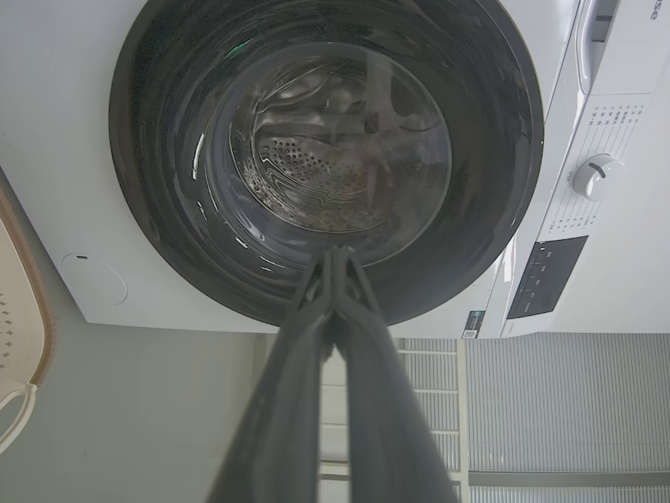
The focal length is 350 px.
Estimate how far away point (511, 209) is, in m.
0.42
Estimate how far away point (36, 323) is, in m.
0.41
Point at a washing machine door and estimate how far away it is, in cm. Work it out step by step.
Pixel: (170, 166)
Edges: (113, 157), (540, 157)
Size in the image = 540 - 113 = 427 px
Physical size ≈ 49.4 cm
Distance from the camera = focal length × physical size / size in the image = 350 × 49.4 / 427 = 40.5 cm
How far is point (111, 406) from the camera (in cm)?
74.5
